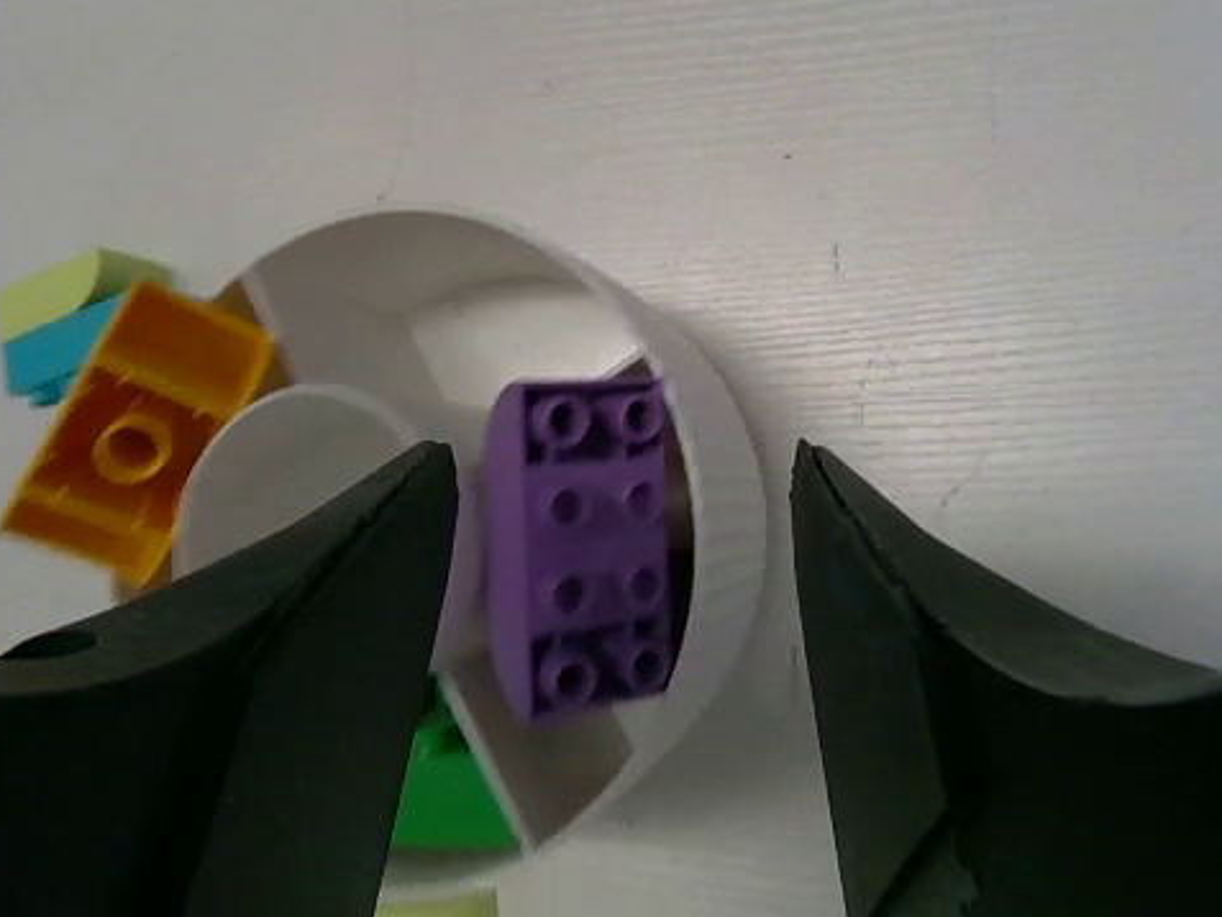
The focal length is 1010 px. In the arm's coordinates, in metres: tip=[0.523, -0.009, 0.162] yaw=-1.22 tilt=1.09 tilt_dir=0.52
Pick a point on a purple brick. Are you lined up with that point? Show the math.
Purple brick: pixel (575, 446)
Spot straight below the gripper: (715, 487)
Offset right in the picture ≈ -0.023 m
Offset up in the picture ≈ 0.006 m
Picture right, in the arm's axes = (cos(yaw), sin(yaw)) = (cos(-1.22), sin(-1.22)) = (0.344, -0.939)
Picture up, in the arm's axes = (-sin(yaw), cos(yaw)) = (0.939, 0.344)
Move = offset right * picture right + offset up * picture up = -0.023 * (0.344, -0.939) + 0.006 * (0.939, 0.344) = (-0.002, 0.024) m
New position = tip + move = (0.523, -0.009) + (-0.002, 0.024) = (0.521, 0.015) m
Distance to move = sqrt((-0.002)^2 + 0.024^2) = 0.024 m
Lined up (within 0.02 m)? 0.024 >= 0.02, so no
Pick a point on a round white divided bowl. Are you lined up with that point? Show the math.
Round white divided bowl: pixel (403, 316)
Spot straight below the gripper: (715, 487)
Offset right in the picture ≈ -0.111 m
Offset up in the picture ≈ 0.054 m
Picture right, in the arm's axes = (cos(yaw), sin(yaw)) = (cos(-1.22), sin(-1.22)) = (0.344, -0.939)
Picture up, in the arm's axes = (-sin(yaw), cos(yaw)) = (0.939, 0.344)
Move = offset right * picture right + offset up * picture up = -0.111 * (0.344, -0.939) + 0.054 * (0.939, 0.344) = (0.013, 0.123) m
New position = tip + move = (0.523, -0.009) + (0.013, 0.123) = (0.536, 0.114) m
Distance to move = sqrt(0.013^2 + 0.123^2) = 0.124 m
Lined up (within 0.02 m)? 0.124 >= 0.02, so no
